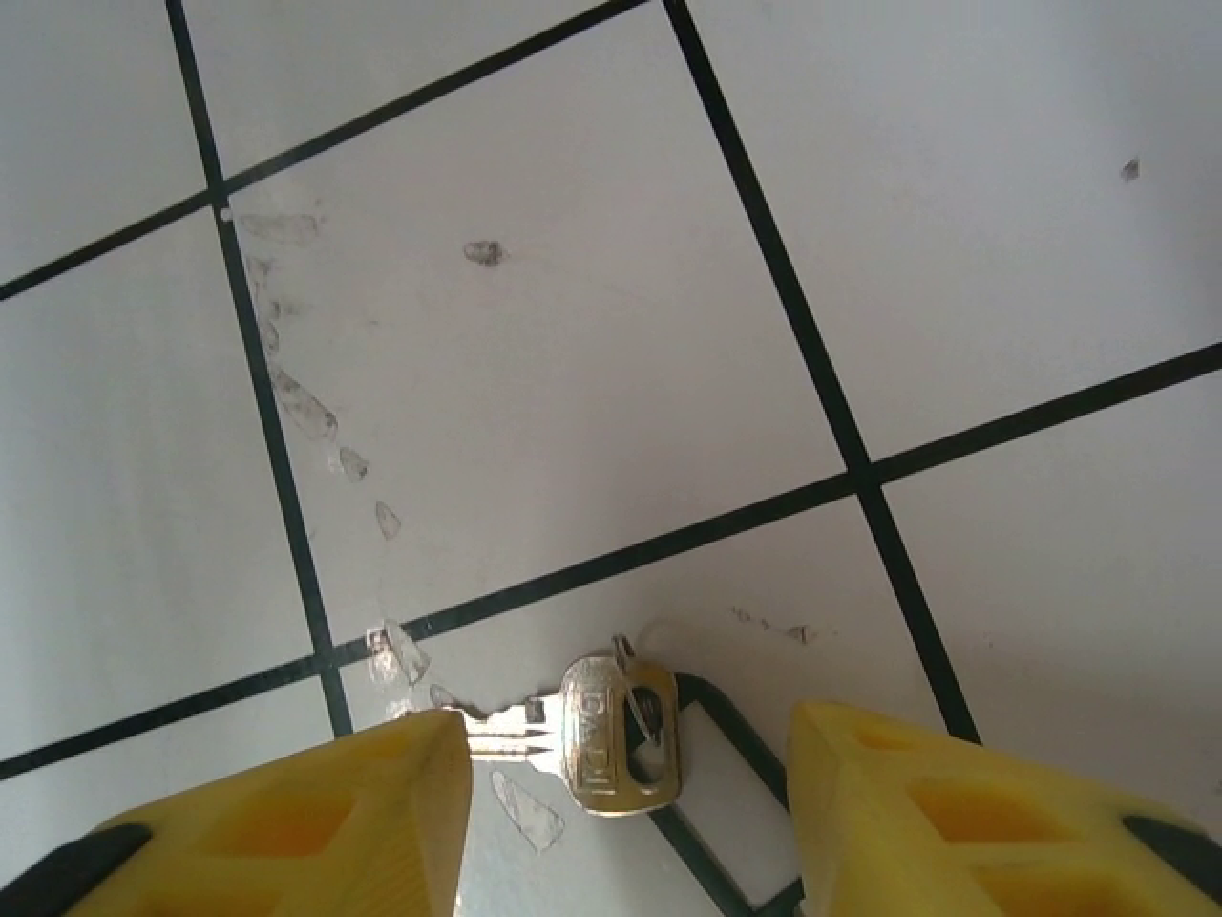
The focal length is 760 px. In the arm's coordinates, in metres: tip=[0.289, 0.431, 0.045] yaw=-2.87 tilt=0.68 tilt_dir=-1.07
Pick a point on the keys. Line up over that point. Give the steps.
Keys: pixel (613, 730)
Where the gripper would land: (659, 713)
Error right in the picture ≈ -0.007 m
Error up in the picture ≈ -0.003 m
Picture right, in the arm's axes = (cos(yaw), sin(yaw)) = (cos(-2.87), sin(-2.87)) = (-0.963, -0.268)
Picture up, in the arm's axes = (-sin(yaw), cos(yaw)) = (0.268, -0.963)
Move = error right · picture right + error up · picture up = -0.007 · (-0.963, -0.268) + (-0.003) · (0.268, -0.963) = (0.006, 0.005) m
New position = tip + move = (0.289, 0.431) + (0.006, 0.005) = (0.295, 0.436) m
Length of the move = √(0.006² + 0.005²) = 0.008 m
Lined up before moving (within 0.02 m)? 0.008 < 0.02, so yes
